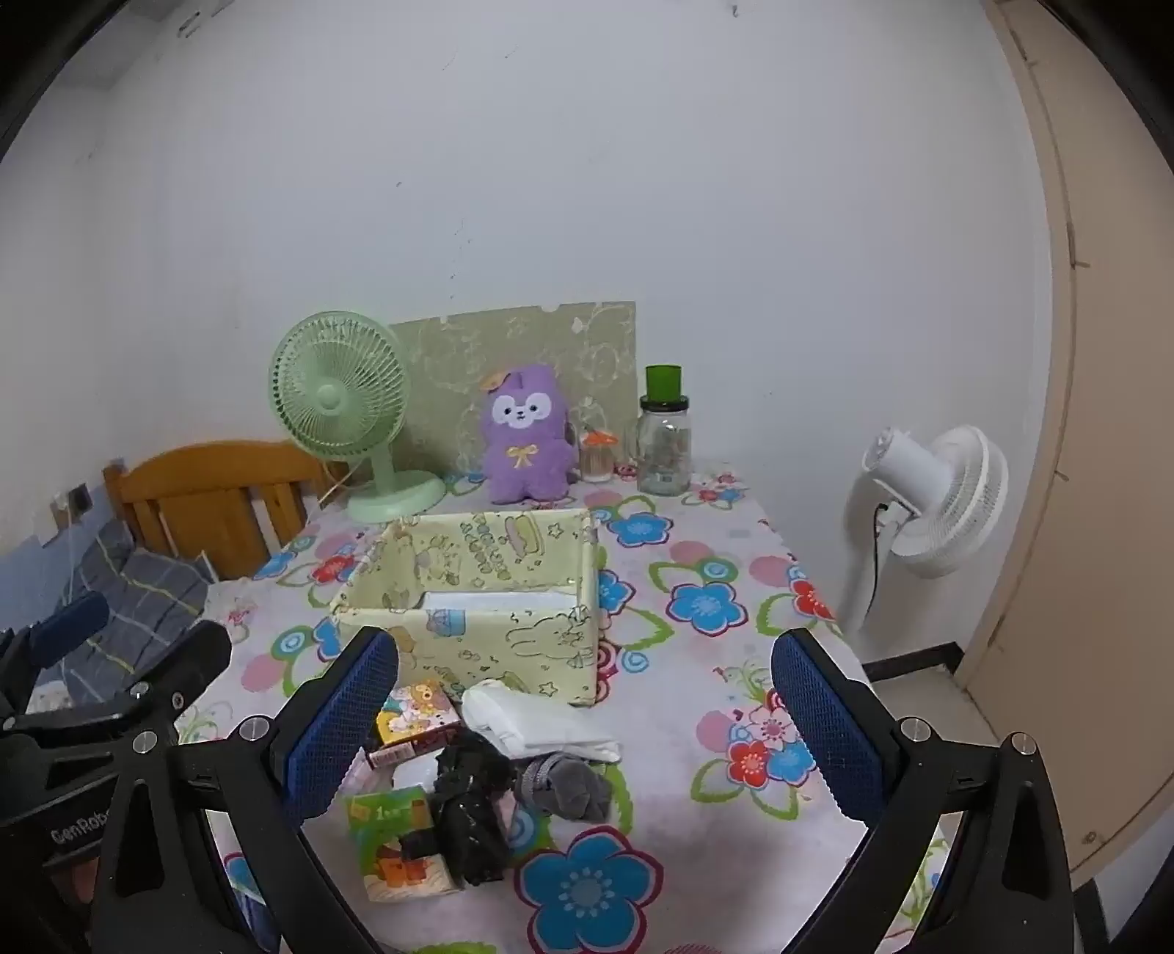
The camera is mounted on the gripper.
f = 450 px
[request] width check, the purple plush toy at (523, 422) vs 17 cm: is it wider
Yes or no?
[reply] no
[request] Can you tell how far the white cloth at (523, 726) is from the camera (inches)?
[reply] 9.1 in
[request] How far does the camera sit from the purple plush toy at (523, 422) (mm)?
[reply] 661 mm
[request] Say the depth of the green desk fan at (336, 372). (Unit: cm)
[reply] 50.8 cm
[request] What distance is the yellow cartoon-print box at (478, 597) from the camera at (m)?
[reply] 0.439 m
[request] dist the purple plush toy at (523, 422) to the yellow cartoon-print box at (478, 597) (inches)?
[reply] 12.2 in
